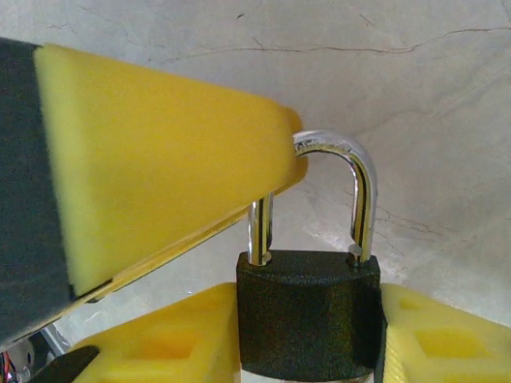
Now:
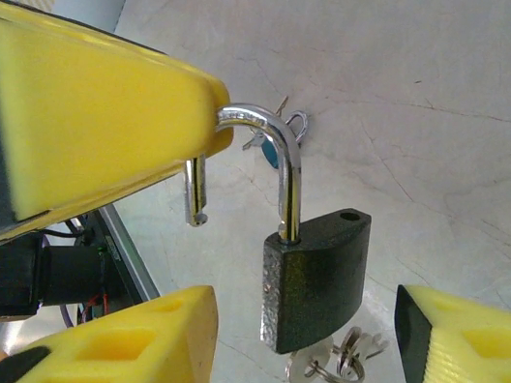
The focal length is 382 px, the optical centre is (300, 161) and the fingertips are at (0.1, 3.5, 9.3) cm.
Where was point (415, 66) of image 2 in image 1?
out of view
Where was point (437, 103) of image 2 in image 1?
[267, 40]
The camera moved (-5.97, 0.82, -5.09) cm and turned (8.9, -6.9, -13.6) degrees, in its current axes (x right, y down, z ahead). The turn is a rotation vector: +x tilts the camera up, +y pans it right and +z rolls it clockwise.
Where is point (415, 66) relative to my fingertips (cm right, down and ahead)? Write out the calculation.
In image 1: out of view, so can't triangulate
Estimated depth ≈ 21.5 cm
Right of the camera = (x − centre x) × depth / focal length = (415 − 300) × 21.5 / 382 = 6.5 cm
Down from the camera = (y − centre y) × depth / focal length = (66 − 161) × 21.5 / 382 = -5.3 cm
Offset = (right, down, depth) − fingertips = (6.5, -5.3, 21.5) − (0.1, 3.5, 9.3) = (6.4, -8.8, 12.2) cm
Would closing now pinch that exact spot? no
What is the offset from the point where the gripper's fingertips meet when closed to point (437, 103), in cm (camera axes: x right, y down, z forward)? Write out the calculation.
In image 1: (267, 40)
Lens distortion: small
Without the rotation = (267, 40) rotated by (-8.9, 6.9, 13.6) degrees = (335, 103)
Parallax in x = 335 − 437 = -102 px
Pixels from centre = 335 − 300 = 35 px
Depth = (focal length × move right − pixels from centre × move ahead) / parallax = (382 × (-5.97) − 35 × (-5.09)) / (-102) = (-2280.54 − (-178.15)) / (-102) = -2102.39 / (-102) = 20.6 cm
Right of the camera = (x − centre x) × depth / focal length = (437 − 300) × 20.6 / 382 = 7.4 cm
Down from the camera = (y − centre y) × depth / focal length = (103 − 161) × 20.6 / 382 = -3.1 cm
Offset = (right, down, depth) − fingertips = (7.4, -3.1, 20.6) − (0.1, 3.5, 9.3) = (7.3, -6.6, 11.3) cm
Would closing now pinch that exact spot? no
